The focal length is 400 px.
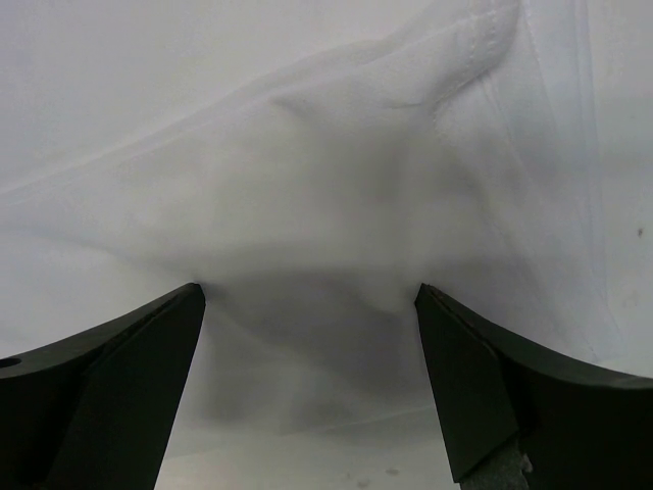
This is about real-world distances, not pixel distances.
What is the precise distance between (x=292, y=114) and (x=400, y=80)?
37 millimetres

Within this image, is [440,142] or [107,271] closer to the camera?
[440,142]

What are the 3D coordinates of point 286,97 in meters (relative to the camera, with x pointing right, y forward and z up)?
(-0.013, 0.131, 0.051)

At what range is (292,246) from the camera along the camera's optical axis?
0.14 metres

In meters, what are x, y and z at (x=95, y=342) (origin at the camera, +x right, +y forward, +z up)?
(-0.051, 0.088, -0.020)

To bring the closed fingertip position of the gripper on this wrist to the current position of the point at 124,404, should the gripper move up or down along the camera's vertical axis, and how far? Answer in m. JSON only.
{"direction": "down", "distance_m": 0.019}

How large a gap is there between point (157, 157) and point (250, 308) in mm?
65

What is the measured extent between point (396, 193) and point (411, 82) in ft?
0.12

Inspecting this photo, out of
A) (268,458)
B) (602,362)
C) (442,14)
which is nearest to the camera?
(442,14)

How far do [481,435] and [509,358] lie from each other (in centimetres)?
2.3

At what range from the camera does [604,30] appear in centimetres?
11.8

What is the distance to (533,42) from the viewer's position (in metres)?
0.12

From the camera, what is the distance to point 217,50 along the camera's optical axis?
12.8 centimetres

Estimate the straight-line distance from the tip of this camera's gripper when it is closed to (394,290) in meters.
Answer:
0.03

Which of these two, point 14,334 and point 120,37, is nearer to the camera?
point 120,37

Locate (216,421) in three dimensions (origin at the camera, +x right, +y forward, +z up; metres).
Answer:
(-0.049, 0.177, -0.076)

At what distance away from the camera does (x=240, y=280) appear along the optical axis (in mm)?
151

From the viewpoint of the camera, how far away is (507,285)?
14.7 centimetres

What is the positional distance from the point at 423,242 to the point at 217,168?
7.8 centimetres

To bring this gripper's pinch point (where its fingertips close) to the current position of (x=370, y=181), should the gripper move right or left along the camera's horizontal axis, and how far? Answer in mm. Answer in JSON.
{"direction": "right", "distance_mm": 21}

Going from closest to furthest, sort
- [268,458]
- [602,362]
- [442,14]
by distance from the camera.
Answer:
[442,14] < [602,362] < [268,458]

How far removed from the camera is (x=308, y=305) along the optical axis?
0.15 metres

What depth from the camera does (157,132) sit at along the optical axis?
0.454ft

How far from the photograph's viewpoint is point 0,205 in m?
0.15

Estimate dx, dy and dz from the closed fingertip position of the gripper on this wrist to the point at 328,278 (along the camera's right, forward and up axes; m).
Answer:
(0.007, 0.000, 0.006)

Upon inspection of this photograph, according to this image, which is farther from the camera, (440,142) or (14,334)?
(14,334)

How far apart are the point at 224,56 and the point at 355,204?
65 mm
